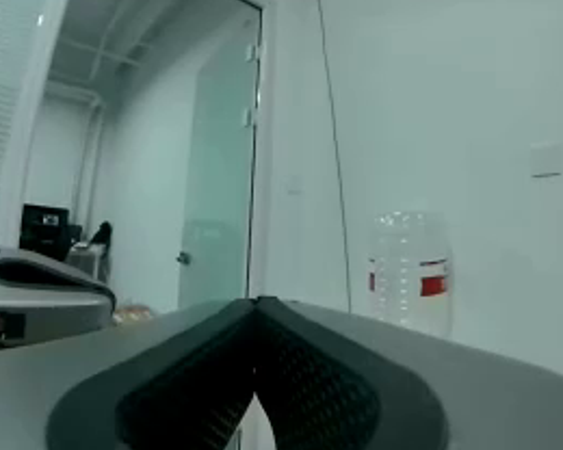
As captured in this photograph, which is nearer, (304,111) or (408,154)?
(408,154)

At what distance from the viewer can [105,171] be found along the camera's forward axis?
4.185 metres

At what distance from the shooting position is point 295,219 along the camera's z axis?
1.543m

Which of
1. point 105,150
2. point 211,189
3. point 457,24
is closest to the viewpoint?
point 457,24

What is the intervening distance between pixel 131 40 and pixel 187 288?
9.746 feet

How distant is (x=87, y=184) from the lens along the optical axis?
4.162 meters

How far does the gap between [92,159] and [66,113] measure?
760mm

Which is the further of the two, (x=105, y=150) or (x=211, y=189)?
(x=105, y=150)

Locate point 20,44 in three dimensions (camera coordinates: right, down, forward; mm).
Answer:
(-806, -511, 718)

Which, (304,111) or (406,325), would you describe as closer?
(406,325)

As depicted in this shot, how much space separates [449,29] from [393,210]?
29.19 inches

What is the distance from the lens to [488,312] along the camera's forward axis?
1010mm

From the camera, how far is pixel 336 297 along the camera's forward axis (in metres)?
1.438

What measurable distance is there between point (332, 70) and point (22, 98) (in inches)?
51.40

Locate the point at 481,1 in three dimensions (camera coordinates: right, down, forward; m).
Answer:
(0.772, -0.778, 0.929)

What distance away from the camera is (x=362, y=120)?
1.341m

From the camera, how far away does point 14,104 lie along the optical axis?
740 millimetres

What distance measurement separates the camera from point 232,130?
159.3cm

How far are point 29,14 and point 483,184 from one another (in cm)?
159.6

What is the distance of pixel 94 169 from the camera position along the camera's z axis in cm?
419.8

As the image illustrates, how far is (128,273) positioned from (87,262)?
0.961 m

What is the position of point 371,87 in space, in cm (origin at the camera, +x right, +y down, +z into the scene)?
(39.9, -57.6, 130.4)

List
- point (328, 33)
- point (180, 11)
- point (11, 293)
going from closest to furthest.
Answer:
1. point (11, 293)
2. point (328, 33)
3. point (180, 11)
